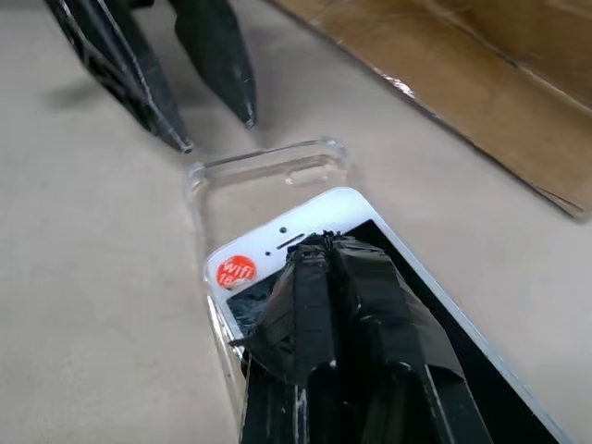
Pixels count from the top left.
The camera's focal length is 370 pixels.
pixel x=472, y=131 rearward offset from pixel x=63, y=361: 0.048 metres
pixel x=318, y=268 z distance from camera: 0.082 metres
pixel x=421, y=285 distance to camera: 0.099 metres
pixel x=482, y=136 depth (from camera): 0.139 metres
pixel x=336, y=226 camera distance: 0.111 metres
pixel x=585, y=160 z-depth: 0.132 metres
